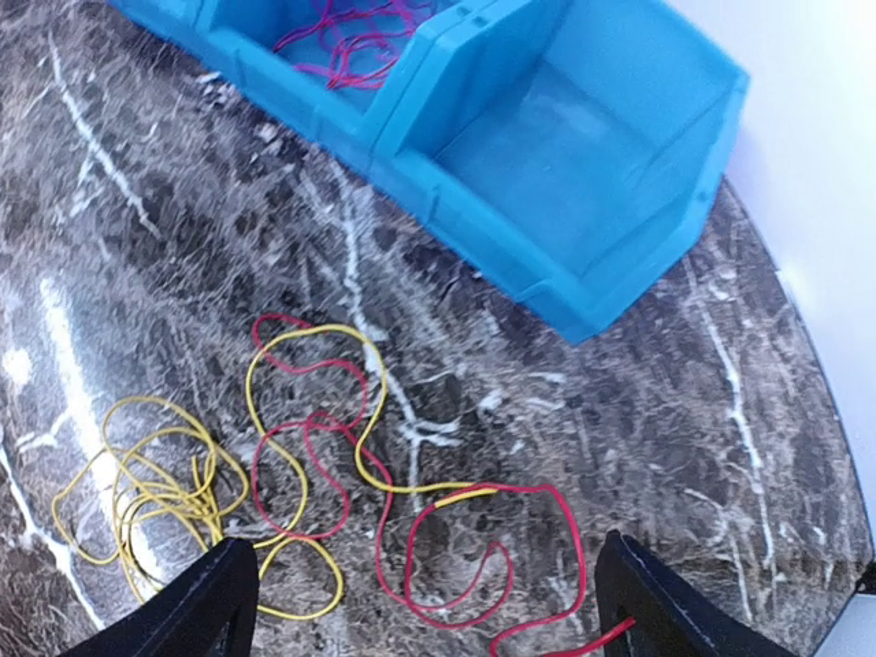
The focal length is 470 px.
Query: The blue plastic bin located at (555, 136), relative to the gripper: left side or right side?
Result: That's right.
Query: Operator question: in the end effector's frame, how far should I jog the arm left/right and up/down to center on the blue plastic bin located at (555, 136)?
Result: The gripper should go 9.7 centimetres right and 7.9 centimetres up.
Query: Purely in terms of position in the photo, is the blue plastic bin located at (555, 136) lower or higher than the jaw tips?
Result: The blue plastic bin located at (555, 136) is higher in the photo.
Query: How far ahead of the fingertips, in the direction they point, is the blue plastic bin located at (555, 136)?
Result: 29.7 centimetres.
